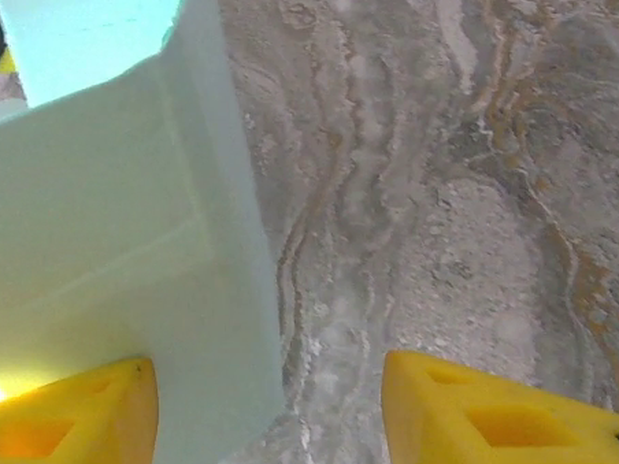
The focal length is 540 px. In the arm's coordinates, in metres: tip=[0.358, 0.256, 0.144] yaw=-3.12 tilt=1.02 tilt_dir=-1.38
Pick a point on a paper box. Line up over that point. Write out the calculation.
Paper box: pixel (97, 219)
Where the gripper would land: (364, 444)
Error right in the image ≈ -0.015 m
Error up in the image ≈ 0.016 m
Image right, in the arm's axes = (cos(yaw), sin(yaw)) = (cos(-3.12), sin(-3.12)) = (-1.000, -0.022)
Image up, in the arm's axes = (-sin(yaw), cos(yaw)) = (0.022, -1.000)
Move = error right * image right + error up * image up = -0.015 * (-1.000, -0.022) + 0.016 * (0.022, -1.000) = (0.015, -0.016) m
Target = tip + move = (0.358, 0.256) + (0.015, -0.016) = (0.373, 0.240) m
Length of the move = sqrt(0.015^2 + (-0.016)^2) = 0.022 m
Lined up already (within 0.02 m)? 0.022 >= 0.02, so no
